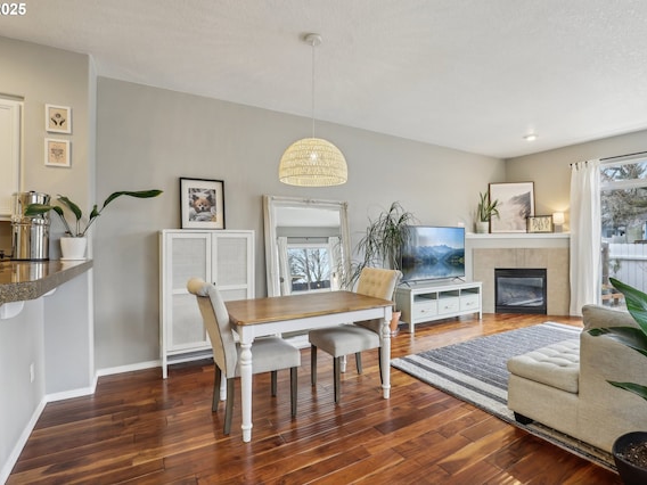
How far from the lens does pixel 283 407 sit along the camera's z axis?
2.54m

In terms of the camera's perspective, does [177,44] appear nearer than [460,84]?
Yes

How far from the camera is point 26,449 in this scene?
2115 mm

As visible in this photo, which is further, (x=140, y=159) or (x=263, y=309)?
(x=140, y=159)

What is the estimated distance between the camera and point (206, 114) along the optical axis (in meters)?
3.67

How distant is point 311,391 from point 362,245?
228 cm

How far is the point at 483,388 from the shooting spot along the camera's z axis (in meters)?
2.73

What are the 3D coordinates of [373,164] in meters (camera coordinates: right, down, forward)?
(0.70, -1.09, 4.75)

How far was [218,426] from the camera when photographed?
230 centimetres

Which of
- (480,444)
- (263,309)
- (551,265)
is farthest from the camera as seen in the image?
(551,265)

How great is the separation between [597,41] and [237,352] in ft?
11.3

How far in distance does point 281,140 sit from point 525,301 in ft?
15.0

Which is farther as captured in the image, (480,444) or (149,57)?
(149,57)

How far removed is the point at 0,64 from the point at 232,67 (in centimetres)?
162

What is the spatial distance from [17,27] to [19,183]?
3.53 feet

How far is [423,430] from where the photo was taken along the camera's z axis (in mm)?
2194

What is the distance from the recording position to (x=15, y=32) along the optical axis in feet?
8.34

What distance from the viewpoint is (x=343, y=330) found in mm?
2816

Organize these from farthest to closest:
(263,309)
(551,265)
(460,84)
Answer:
(551,265) > (460,84) > (263,309)

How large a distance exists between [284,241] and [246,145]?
1.16 meters

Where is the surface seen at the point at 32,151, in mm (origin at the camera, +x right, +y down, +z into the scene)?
(-2173, -678, 2673)

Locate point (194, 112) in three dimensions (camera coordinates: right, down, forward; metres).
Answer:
(-1.33, -1.35, 3.61)

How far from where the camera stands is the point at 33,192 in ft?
8.11
